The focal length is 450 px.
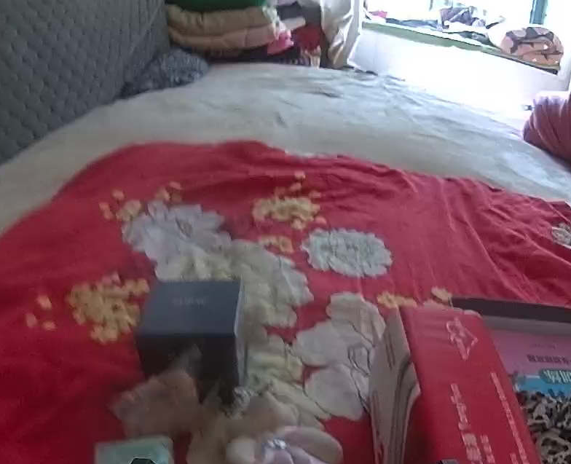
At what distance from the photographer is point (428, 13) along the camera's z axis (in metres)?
3.115

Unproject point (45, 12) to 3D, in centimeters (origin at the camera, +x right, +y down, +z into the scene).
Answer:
(-60.9, -61.9, 96.0)

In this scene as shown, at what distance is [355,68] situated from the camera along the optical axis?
97.26 inches

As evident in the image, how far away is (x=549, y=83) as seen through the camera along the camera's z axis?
8.787 feet

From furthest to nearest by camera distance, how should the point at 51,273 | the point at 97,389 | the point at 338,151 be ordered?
the point at 338,151 > the point at 51,273 > the point at 97,389

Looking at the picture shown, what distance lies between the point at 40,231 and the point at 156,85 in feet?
3.268

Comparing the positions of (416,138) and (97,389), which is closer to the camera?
(97,389)

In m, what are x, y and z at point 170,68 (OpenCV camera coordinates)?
(-0.414, -0.625, 1.561)

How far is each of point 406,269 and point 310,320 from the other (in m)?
0.152

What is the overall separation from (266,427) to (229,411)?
0.181 ft

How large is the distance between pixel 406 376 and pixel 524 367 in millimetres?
188

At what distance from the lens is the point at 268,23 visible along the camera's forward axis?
1848mm

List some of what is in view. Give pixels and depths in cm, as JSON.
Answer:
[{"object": "pale green tissue pack", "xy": [113, 462], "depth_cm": 24.0}, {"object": "small plush bear", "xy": [283, 461], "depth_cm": 22.8}, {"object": "dark blue cube box", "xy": [192, 337], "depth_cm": 30.0}, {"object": "red box", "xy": [476, 425], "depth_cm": 20.6}]

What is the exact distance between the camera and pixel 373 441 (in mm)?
284

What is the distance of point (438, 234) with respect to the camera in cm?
57.9

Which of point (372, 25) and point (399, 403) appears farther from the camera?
point (372, 25)

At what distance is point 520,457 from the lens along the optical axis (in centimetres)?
18.8

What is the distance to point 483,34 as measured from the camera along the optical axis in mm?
2756
